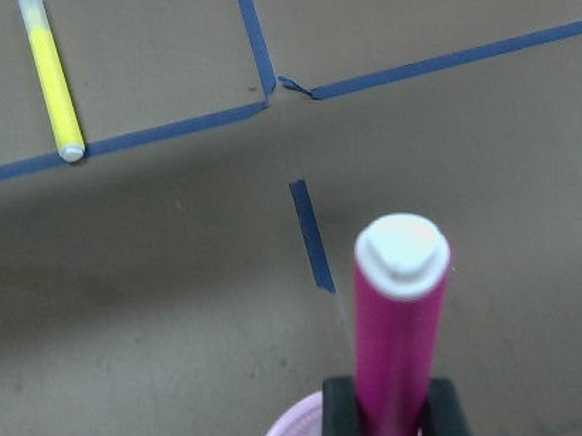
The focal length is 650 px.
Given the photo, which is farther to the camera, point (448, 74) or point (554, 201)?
point (448, 74)

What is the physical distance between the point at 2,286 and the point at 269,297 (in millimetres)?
160

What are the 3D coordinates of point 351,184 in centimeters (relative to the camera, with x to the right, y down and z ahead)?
(3.8, -2.1, 40.8)

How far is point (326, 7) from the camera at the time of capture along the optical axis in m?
0.452

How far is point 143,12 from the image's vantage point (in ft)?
1.520

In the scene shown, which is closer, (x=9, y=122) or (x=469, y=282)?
(x=469, y=282)

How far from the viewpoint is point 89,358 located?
388 millimetres

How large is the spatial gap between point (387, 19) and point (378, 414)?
35.7cm

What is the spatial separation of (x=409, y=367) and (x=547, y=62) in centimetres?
35.9

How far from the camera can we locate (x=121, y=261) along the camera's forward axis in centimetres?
40.6

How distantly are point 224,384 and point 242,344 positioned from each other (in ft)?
0.077

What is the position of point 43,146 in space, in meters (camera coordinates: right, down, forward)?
(-0.159, -0.047, 0.435)

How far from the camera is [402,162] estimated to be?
16.13 inches

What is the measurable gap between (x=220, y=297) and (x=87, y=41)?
0.207 meters

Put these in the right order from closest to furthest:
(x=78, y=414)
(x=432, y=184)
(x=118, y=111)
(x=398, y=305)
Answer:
(x=398, y=305)
(x=78, y=414)
(x=432, y=184)
(x=118, y=111)

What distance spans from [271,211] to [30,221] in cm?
14.9

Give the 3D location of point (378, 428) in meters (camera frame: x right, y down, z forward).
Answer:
(0.019, 0.046, 0.144)

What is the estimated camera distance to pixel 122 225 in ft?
1.354

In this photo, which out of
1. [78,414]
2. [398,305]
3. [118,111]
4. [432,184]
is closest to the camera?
[398,305]

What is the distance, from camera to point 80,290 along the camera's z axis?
40.2 cm

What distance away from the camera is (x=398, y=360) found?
123mm

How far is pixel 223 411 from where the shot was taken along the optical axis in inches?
14.64

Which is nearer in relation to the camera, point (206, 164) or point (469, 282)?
point (469, 282)
